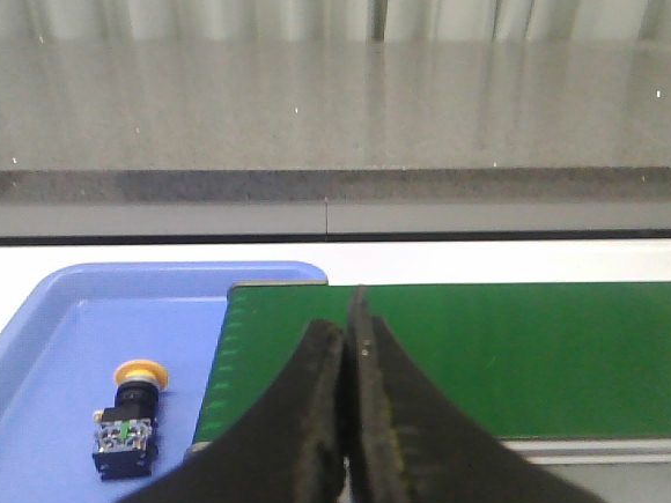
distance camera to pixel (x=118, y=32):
1037 mm
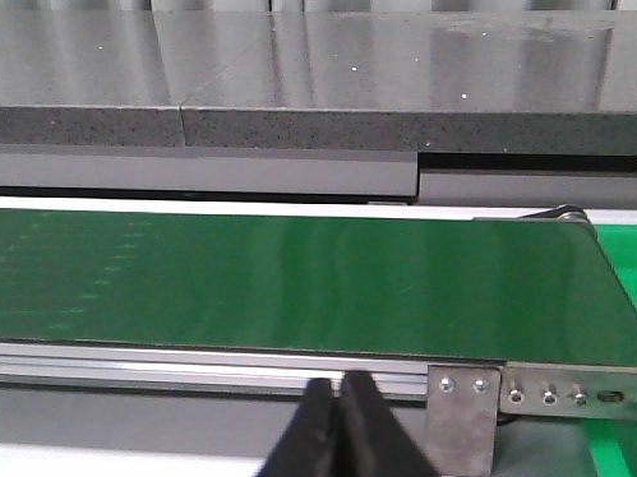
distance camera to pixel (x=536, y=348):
290 mm
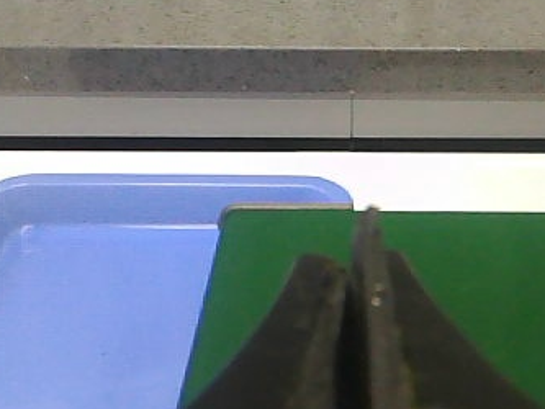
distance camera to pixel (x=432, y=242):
443 mm
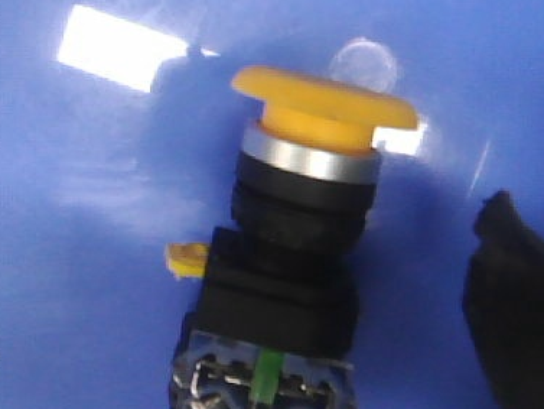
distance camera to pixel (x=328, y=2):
157 mm
